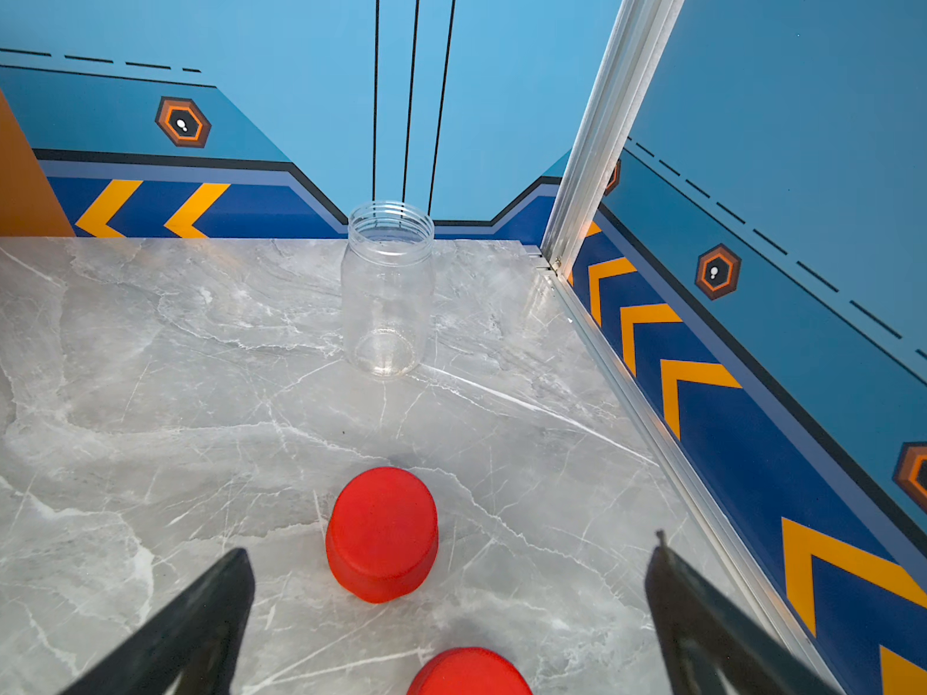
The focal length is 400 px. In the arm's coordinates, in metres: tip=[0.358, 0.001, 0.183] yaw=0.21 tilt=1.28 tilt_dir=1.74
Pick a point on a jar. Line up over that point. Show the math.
Jar: pixel (385, 267)
Where the gripper would land: (407, 692)
Offset right in the image ~ -0.039 m
Offset up in the image ~ 0.205 m
Image right, in the arm's axes = (cos(yaw), sin(yaw)) = (cos(0.21), sin(0.21)) = (0.978, 0.208)
Image up, in the arm's axes = (-sin(yaw), cos(yaw)) = (-0.208, 0.978)
Move = offset right * image right + offset up * image up = -0.039 * (0.978, 0.208) + 0.205 * (-0.208, 0.978) = (-0.081, 0.192) m
New position = tip + move = (0.358, 0.001) + (-0.081, 0.192) = (0.277, 0.193) m
Length of the move = sqrt((-0.081)**2 + 0.192**2) = 0.208 m
Lined up before moving (within 0.02 m)? 0.208 >= 0.02, so no
